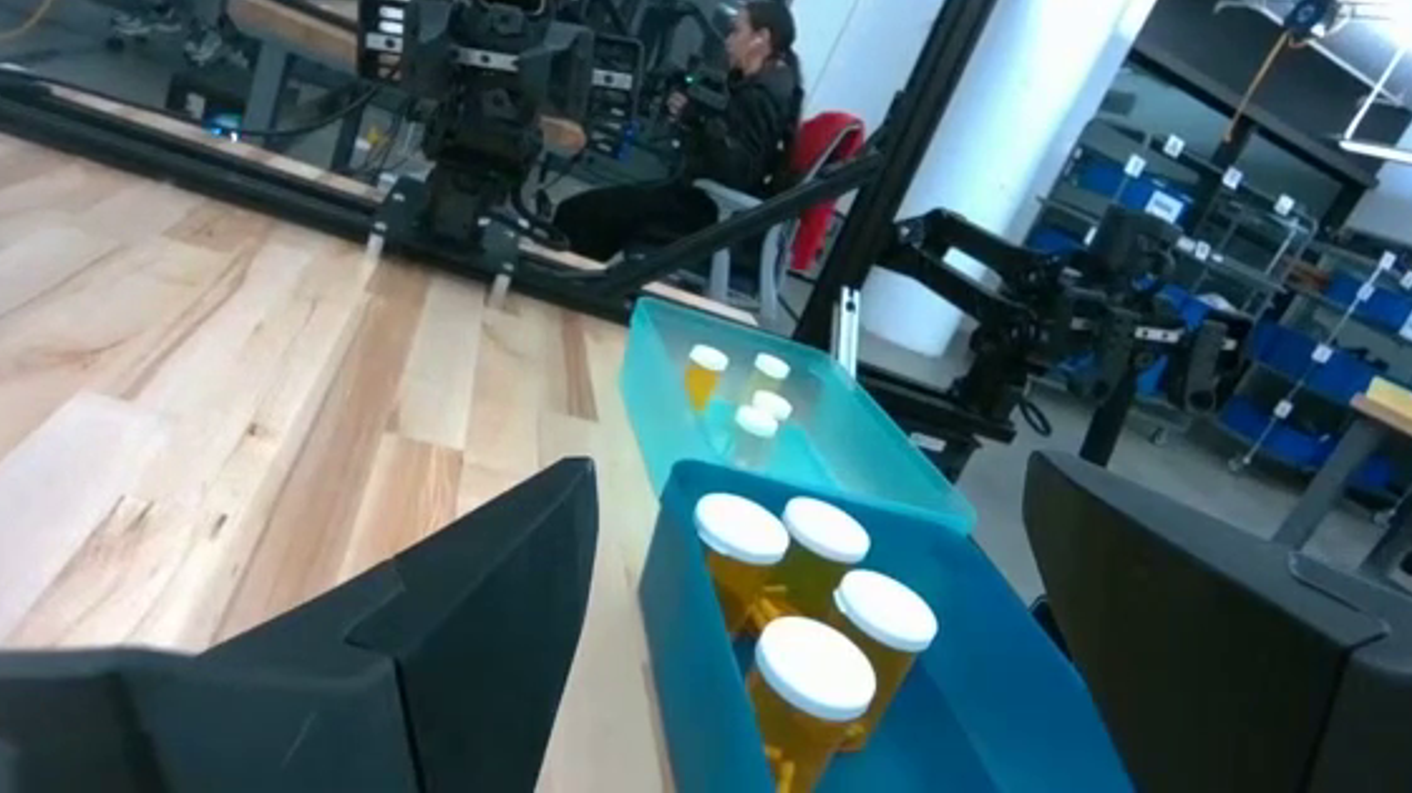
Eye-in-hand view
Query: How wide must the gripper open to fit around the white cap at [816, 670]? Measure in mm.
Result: 44 mm.
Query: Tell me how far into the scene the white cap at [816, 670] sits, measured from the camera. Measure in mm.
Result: 295 mm.
